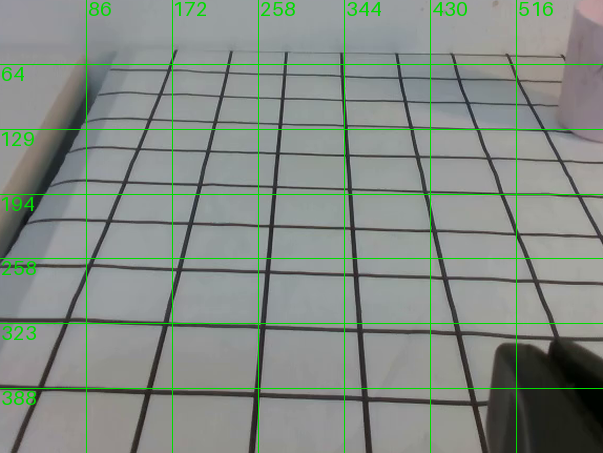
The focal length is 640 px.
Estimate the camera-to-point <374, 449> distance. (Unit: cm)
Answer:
It's about 28.5 cm away.
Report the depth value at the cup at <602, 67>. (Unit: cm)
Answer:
Maybe 44.4 cm.
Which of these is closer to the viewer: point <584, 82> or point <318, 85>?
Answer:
Point <584, 82> is in front.
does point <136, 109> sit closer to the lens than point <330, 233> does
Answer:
No
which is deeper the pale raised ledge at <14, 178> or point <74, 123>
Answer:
I think point <74, 123>.
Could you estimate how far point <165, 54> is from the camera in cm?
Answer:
The depth is 59.4 cm.
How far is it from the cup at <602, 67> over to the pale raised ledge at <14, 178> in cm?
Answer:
About 40.9 cm.
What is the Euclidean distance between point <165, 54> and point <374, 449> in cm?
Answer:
I'd say 43.3 cm.
